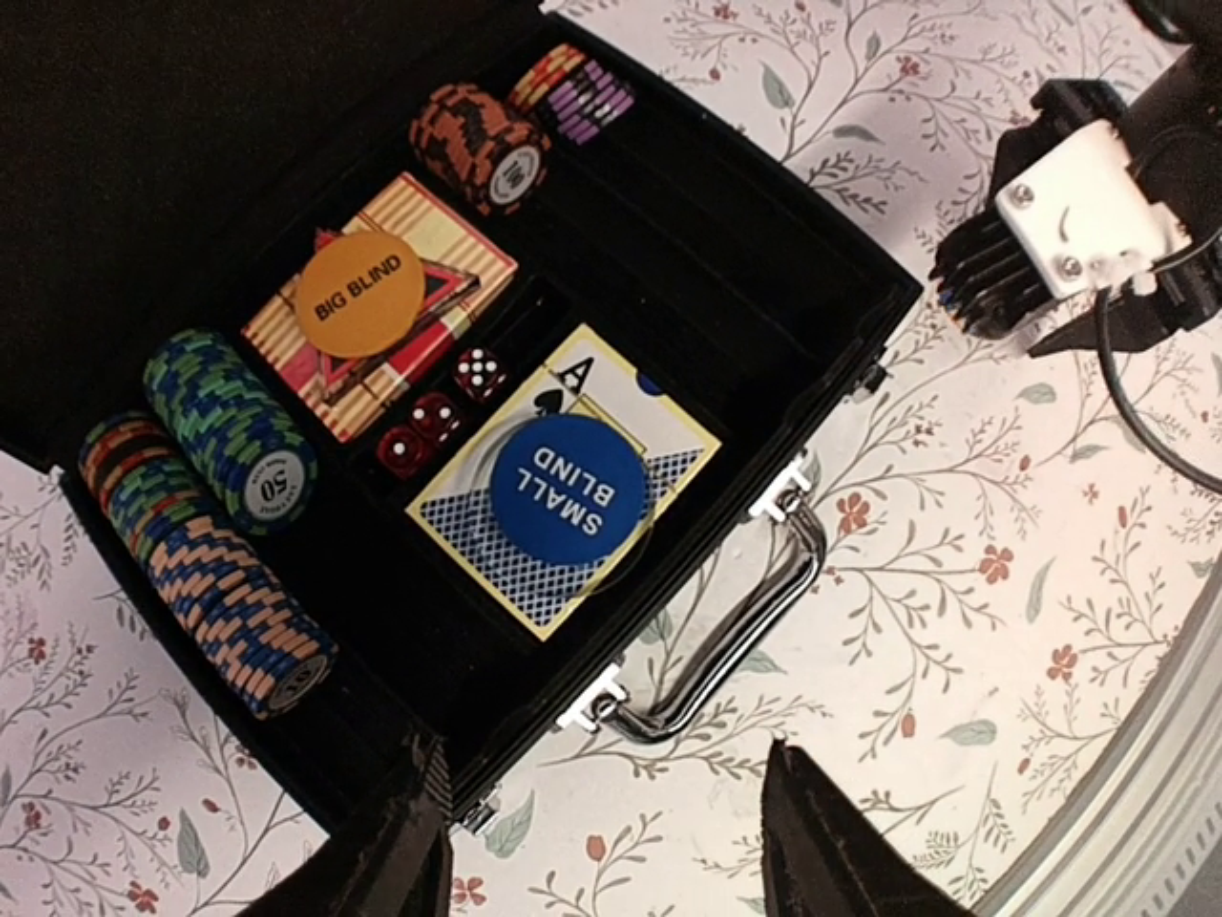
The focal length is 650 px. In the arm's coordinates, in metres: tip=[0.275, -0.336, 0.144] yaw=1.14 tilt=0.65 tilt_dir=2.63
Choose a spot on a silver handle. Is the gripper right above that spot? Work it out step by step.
Silver handle: pixel (753, 619)
Where the gripper would land: (589, 680)
Gap right in the picture ≈ 0.061 m
Gap up in the picture ≈ 0.017 m
Picture right, in the arm's axes = (cos(yaw), sin(yaw)) = (cos(1.14), sin(1.14)) = (0.418, 0.909)
Picture up, in the arm's axes = (-sin(yaw), cos(yaw)) = (-0.909, 0.418)
Move = gap right * picture right + gap up * picture up = 0.061 * (0.418, 0.909) + 0.017 * (-0.909, 0.418) = (0.010, 0.063) m
Target = tip + move = (0.275, -0.336) + (0.010, 0.063) = (0.285, -0.273) m
Length of the move = sqrt(0.010^2 + 0.063^2) = 0.064 m
Lined up (within 0.02 m)? 0.064 >= 0.02, so no
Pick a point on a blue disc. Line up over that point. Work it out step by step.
Blue disc: pixel (569, 486)
Where the gripper would land: (589, 680)
Gap right in the picture ≈ -0.005 m
Gap up in the picture ≈ 0.061 m
Picture right, in the arm's axes = (cos(yaw), sin(yaw)) = (cos(1.14), sin(1.14)) = (0.418, 0.909)
Picture up, in the arm's axes = (-sin(yaw), cos(yaw)) = (-0.909, 0.418)
Move = gap right * picture right + gap up * picture up = -0.005 * (0.418, 0.909) + 0.061 * (-0.909, 0.418) = (-0.058, 0.021) m
Target = tip + move = (0.275, -0.336) + (-0.058, 0.021) = (0.217, -0.315) m
Length of the move = sqrt((-0.058)^2 + 0.021^2) = 0.062 m
Lined up already (within 0.02 m)? 0.062 >= 0.02, so no
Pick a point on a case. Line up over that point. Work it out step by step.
Case: pixel (172, 186)
Where the gripper would land: (589, 680)
Gap right in the picture ≈ -0.154 m
Gap up in the picture ≈ 0.166 m
Picture right, in the arm's axes = (cos(yaw), sin(yaw)) = (cos(1.14), sin(1.14)) = (0.418, 0.909)
Picture up, in the arm's axes = (-sin(yaw), cos(yaw)) = (-0.909, 0.418)
Move = gap right * picture right + gap up * picture up = -0.154 * (0.418, 0.909) + 0.166 * (-0.909, 0.418) = (-0.215, -0.071) m
Target = tip + move = (0.275, -0.336) + (-0.215, -0.071) = (0.060, -0.407) m
Length of the move = sqrt((-0.215)^2 + (-0.071)^2) = 0.226 m
Lined up already (within 0.02 m)? 0.226 >= 0.02, so no
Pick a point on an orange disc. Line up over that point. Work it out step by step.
Orange disc: pixel (358, 300)
Where the gripper would land: (589, 680)
Gap right in the picture ≈ -0.079 m
Gap up in the picture ≈ 0.124 m
Picture right, in the arm's axes = (cos(yaw), sin(yaw)) = (cos(1.14), sin(1.14)) = (0.418, 0.909)
Picture up, in the arm's axes = (-sin(yaw), cos(yaw)) = (-0.909, 0.418)
Move = gap right * picture right + gap up * picture up = -0.079 * (0.418, 0.909) + 0.124 * (-0.909, 0.418) = (-0.146, -0.020) m
Target = tip + move = (0.275, -0.336) + (-0.146, -0.020) = (0.129, -0.356) m
Length of the move = sqrt((-0.146)^2 + (-0.020)^2) = 0.147 m
Lined up already (within 0.02 m)? 0.147 >= 0.02, so no
